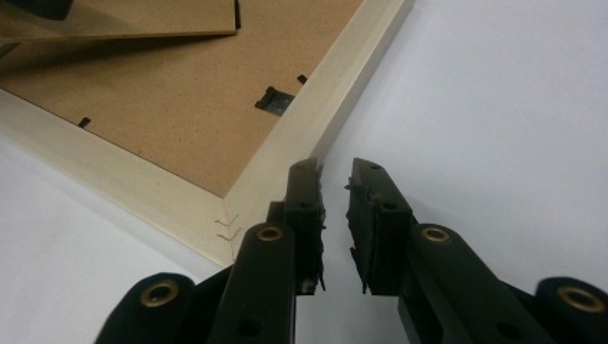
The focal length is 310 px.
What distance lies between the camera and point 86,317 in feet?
0.426

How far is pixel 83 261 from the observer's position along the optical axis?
143mm

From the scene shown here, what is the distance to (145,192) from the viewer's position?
12.5cm

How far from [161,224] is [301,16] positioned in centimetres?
14.7

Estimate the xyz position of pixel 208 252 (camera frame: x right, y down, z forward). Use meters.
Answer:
(-0.030, 0.026, 0.100)

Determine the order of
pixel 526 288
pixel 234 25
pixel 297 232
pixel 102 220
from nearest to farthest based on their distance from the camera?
pixel 297 232 < pixel 526 288 < pixel 102 220 < pixel 234 25

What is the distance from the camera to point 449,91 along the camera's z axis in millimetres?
166

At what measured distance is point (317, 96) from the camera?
5.73 inches

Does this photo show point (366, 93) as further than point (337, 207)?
Yes

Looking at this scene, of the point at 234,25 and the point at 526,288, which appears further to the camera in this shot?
the point at 234,25

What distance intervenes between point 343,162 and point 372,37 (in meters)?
0.072

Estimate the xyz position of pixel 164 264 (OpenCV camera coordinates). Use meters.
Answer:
(-0.060, 0.040, 0.134)

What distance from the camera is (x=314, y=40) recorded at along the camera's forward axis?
0.580ft

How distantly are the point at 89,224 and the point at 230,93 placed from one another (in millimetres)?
95

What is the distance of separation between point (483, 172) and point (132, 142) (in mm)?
169

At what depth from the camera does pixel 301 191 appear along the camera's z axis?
0.275 feet

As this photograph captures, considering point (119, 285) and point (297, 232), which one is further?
point (119, 285)

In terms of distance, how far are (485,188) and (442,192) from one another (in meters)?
0.019

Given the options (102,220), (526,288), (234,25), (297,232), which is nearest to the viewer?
(297,232)

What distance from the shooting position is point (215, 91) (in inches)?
6.55

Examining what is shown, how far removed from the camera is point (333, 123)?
0.138m

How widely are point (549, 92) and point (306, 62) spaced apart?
0.127 metres

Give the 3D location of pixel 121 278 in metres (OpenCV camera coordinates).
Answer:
(-0.080, 0.047, 0.137)
